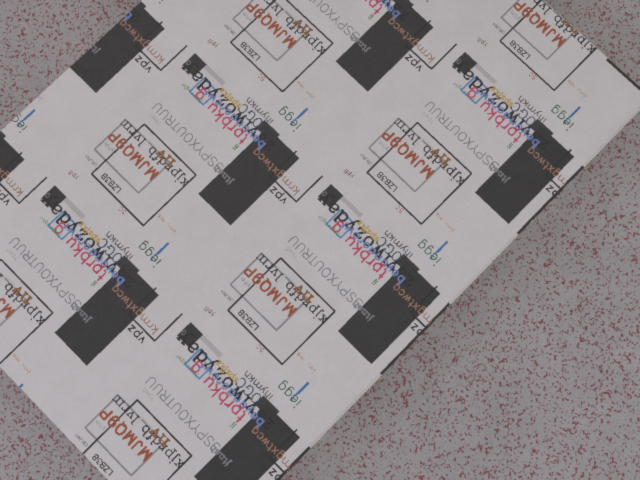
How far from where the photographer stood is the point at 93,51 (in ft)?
1.30

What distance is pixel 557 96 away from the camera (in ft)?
1.29

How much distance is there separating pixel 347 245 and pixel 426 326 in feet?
0.13

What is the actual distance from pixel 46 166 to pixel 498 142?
15.9 cm

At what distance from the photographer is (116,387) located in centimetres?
37.5

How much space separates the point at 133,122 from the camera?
393 millimetres

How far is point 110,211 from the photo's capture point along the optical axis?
38.7cm

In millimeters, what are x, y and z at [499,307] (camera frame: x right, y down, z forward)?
(64, 24, 396)

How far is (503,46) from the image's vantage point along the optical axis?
0.40m

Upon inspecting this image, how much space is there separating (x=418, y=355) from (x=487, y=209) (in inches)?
2.24

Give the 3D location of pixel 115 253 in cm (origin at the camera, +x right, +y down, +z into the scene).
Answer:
(-7.1, 0.5, 38.4)

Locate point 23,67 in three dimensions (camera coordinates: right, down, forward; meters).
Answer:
(-0.110, -0.064, 0.413)

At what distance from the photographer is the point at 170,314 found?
38.0cm

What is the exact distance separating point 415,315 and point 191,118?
0.10m

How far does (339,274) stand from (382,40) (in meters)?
0.09

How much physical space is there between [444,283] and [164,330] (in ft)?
0.32

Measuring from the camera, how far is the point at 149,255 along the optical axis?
15.11 inches

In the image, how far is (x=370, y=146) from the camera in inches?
15.39
